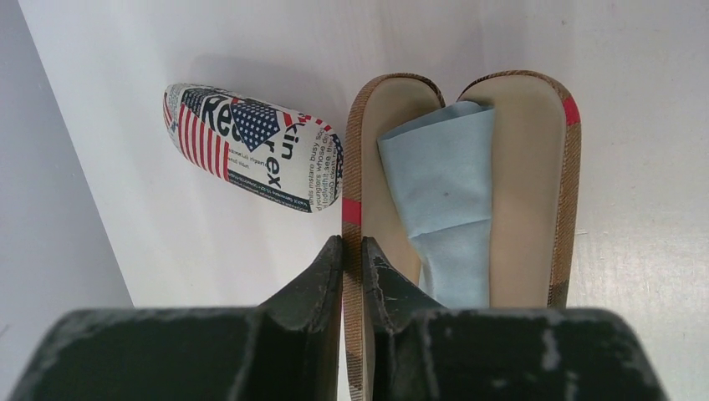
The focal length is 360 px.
Distance of the open tan plaid case at <568, 208> relative to the spot at pixel <531, 267>?
30 millimetres.
Is the spot at pixel <531, 267> more remote from the camera than the spot at pixel <563, 116>?
Yes.
Checking: how far is the spot at pixel <280, 251> from the spot at pixel <55, 180>?
373 millimetres.
Estimate depth: the open tan plaid case at <568, 208>.
134 millimetres.
How far away does the spot at pixel <280, 251> sit from the point where this was shot?
292 millimetres.
Depth to the spot at pixel <55, 180>, please.
459 millimetres.
How far off is the spot at pixel <43, 321> from whoever took this picture?
445 millimetres.
Measure how far the spot at pixel <563, 116> and the spot at pixel <43, 321> are from each other.
590 millimetres.
